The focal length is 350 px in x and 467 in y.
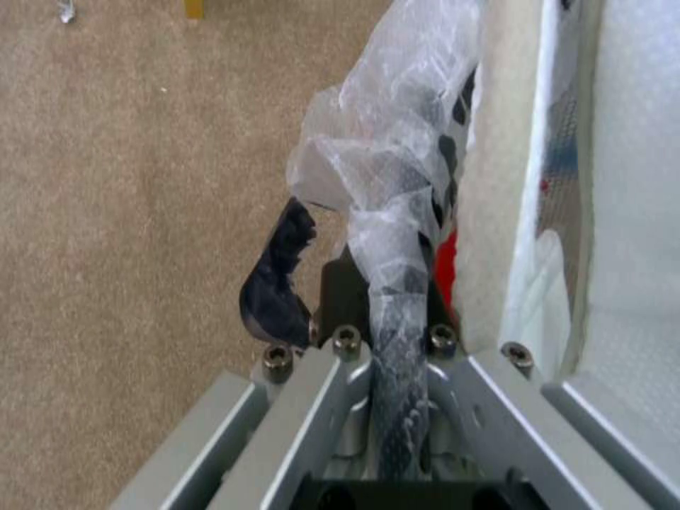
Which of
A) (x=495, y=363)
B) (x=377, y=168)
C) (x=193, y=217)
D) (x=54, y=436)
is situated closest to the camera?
(x=495, y=363)

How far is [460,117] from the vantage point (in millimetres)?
117

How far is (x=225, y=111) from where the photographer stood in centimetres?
49.7

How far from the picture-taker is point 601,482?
0.061 m

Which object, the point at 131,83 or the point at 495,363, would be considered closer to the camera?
the point at 495,363

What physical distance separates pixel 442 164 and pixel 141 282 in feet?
1.318

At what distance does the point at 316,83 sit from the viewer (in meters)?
0.539

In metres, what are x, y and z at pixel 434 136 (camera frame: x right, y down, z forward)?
(0.032, -0.031, 0.116)

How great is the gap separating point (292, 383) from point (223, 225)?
0.393 metres

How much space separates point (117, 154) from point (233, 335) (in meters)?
0.241

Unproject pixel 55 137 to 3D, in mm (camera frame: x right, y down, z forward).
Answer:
(-367, -117, 444)

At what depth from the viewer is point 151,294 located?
408 millimetres

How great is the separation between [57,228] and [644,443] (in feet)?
1.739

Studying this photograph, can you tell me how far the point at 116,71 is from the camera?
0.486 m

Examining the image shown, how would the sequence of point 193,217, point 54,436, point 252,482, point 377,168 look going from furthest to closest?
point 193,217
point 54,436
point 377,168
point 252,482

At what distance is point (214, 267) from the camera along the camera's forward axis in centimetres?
43.0

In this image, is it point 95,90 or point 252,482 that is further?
point 95,90

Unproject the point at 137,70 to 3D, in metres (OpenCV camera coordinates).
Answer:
(-0.289, -0.202, 0.492)

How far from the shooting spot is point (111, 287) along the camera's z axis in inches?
15.86

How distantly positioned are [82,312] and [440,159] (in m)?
0.432

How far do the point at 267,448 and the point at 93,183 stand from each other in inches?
18.98

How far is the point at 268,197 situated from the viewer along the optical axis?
46.9 centimetres

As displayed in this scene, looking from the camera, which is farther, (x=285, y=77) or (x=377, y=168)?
(x=285, y=77)
